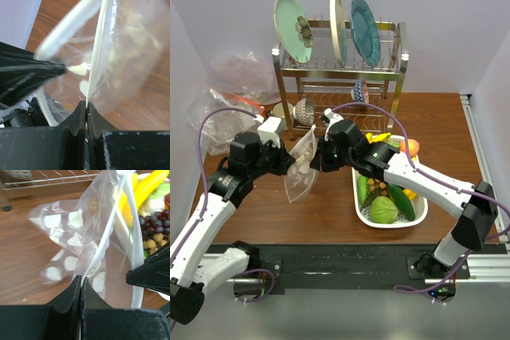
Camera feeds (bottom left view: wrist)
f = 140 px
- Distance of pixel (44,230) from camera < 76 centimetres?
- Yes.
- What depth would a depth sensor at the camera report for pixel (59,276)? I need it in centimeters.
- Around 36.5 centimetres.
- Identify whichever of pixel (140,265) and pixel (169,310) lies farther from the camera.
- Pixel (169,310).
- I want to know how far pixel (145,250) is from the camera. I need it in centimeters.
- Around 38.6 centimetres.
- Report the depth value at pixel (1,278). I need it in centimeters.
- Around 33.2 centimetres.
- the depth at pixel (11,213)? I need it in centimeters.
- Around 36.8 centimetres.
